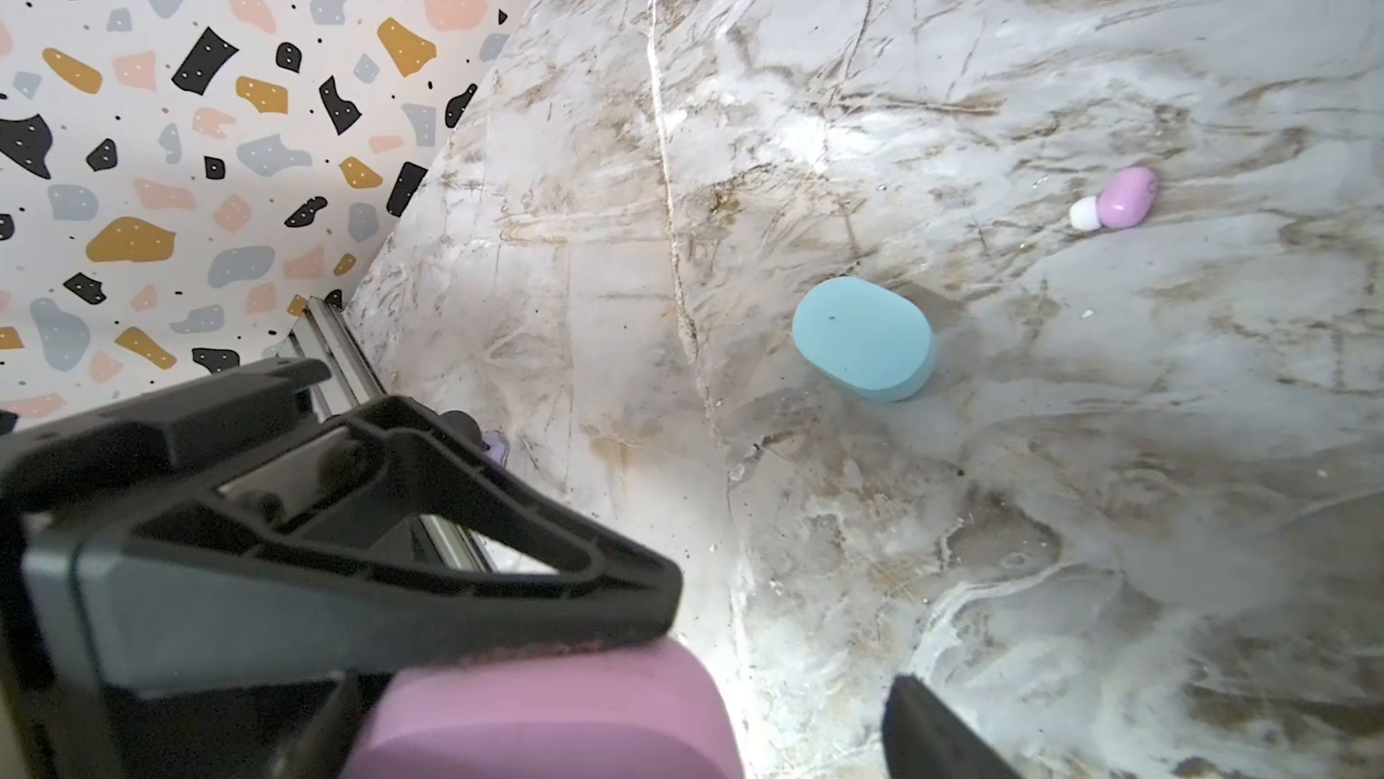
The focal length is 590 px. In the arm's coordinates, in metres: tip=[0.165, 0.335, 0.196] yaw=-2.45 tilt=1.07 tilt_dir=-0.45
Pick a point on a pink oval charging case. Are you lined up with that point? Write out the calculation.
Pink oval charging case: pixel (541, 772)
Going straight down, the gripper lands at: (616, 711)
Gap right in the picture ≈ 0.003 m
Gap up in the picture ≈ -0.005 m
Picture right, in the arm's axes = (cos(yaw), sin(yaw)) = (cos(-2.45), sin(-2.45)) = (-0.770, -0.638)
Picture up, in the arm's axes = (-sin(yaw), cos(yaw)) = (0.638, -0.770)
Move = gap right × picture right + gap up × picture up = 0.003 × (-0.770, -0.638) + (-0.005) × (0.638, -0.770) = (-0.005, 0.002) m
New position = tip + move = (0.165, 0.335) + (-0.005, 0.002) = (0.160, 0.337) m
Distance to move = √((-0.005)² + 0.002²) = 0.005 m
Lined up (within 0.02 m)? 0.005 < 0.02, so yes
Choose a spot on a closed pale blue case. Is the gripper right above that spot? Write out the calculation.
Closed pale blue case: pixel (862, 340)
Going straight down, the gripper lands at: (616, 711)
Gap right in the picture ≈ 0.018 m
Gap up in the picture ≈ 0.122 m
Picture right, in the arm's axes = (cos(yaw), sin(yaw)) = (cos(-2.45), sin(-2.45)) = (-0.770, -0.638)
Picture up, in the arm's axes = (-sin(yaw), cos(yaw)) = (0.638, -0.770)
Move = gap right × picture right + gap up × picture up = 0.018 × (-0.770, -0.638) + 0.122 × (0.638, -0.770) = (0.064, -0.105) m
New position = tip + move = (0.165, 0.335) + (0.064, -0.105) = (0.229, 0.230) m
Distance to move = √(0.064² + (-0.105)²) = 0.123 m
Lined up (within 0.02 m)? 0.123 ≥ 0.02, so no
